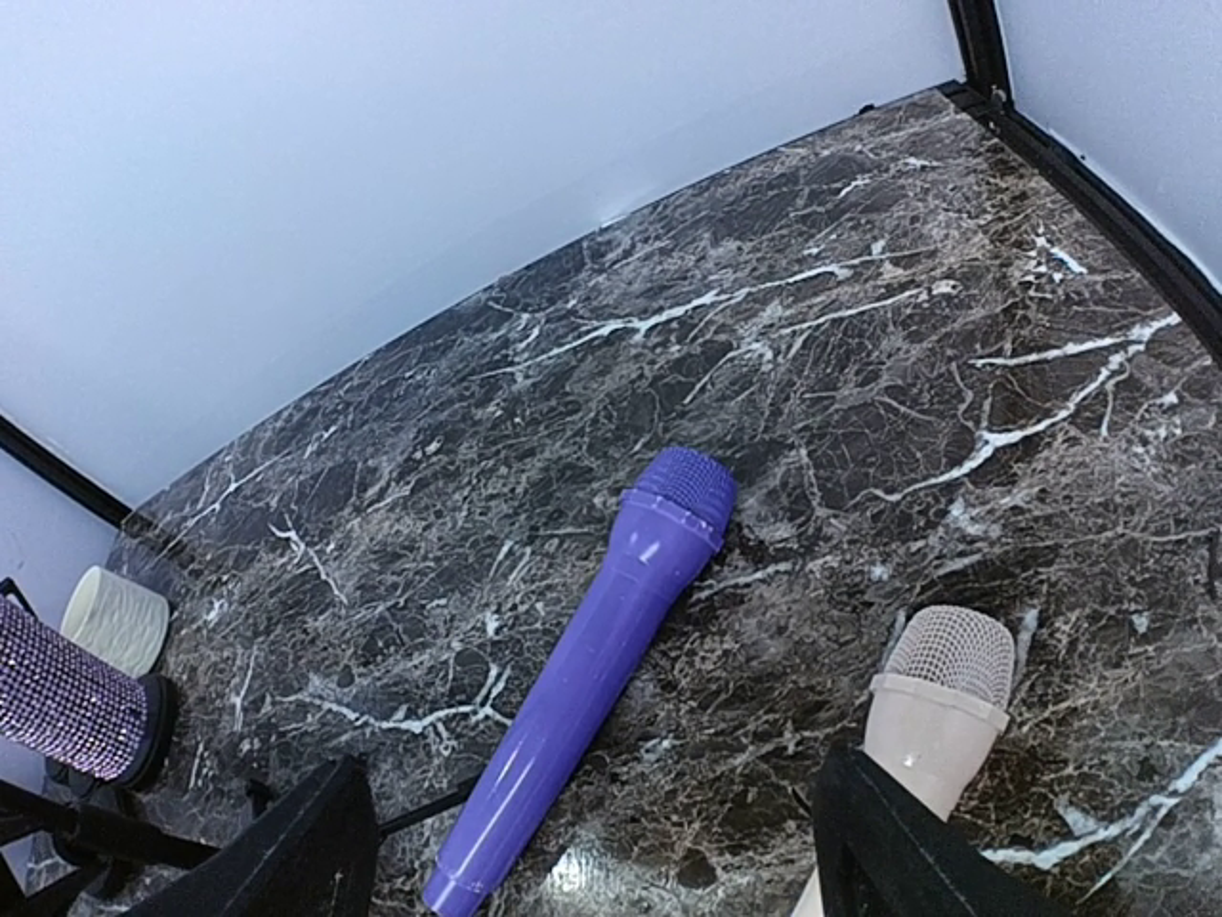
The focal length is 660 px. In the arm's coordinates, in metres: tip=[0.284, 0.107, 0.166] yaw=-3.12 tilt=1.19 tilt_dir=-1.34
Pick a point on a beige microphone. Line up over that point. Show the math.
Beige microphone: pixel (936, 721)
Spot straight below the gripper: (802, 848)
Gap right in the picture ~ 0.055 m
Gap up in the picture ~ 0.027 m
Picture right, in the arm's axes = (cos(yaw), sin(yaw)) = (cos(-3.12), sin(-3.12)) = (-1.000, -0.022)
Picture up, in the arm's axes = (-sin(yaw), cos(yaw)) = (0.022, -1.000)
Move = gap right * picture right + gap up * picture up = 0.055 * (-1.000, -0.022) + 0.027 * (0.022, -1.000) = (-0.054, -0.028) m
Goal = tip + move = (0.284, 0.107) + (-0.054, -0.028) = (0.230, 0.079) m
Length of the move = sqrt((-0.054)**2 + (-0.028)**2) = 0.061 m
Lined up already (within 0.02 m)? 0.061 >= 0.02, so no
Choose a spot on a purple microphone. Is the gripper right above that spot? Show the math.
Purple microphone: pixel (669, 530)
Spot straight below the gripper: (802, 848)
Gap right in the picture ~ -0.029 m
Gap up in the picture ~ 0.128 m
Picture right, in the arm's axes = (cos(yaw), sin(yaw)) = (cos(-3.12), sin(-3.12)) = (-1.000, -0.022)
Picture up, in the arm's axes = (-sin(yaw), cos(yaw)) = (0.022, -1.000)
Move = gap right * picture right + gap up * picture up = -0.029 * (-1.000, -0.022) + 0.128 * (0.022, -1.000) = (0.032, -0.127) m
Goal = tip + move = (0.284, 0.107) + (0.032, -0.127) = (0.316, -0.020) m
Length of the move = sqrt(0.032**2 + (-0.127)**2) = 0.131 m
Lined up (within 0.02 m)? 0.131 >= 0.02, so no
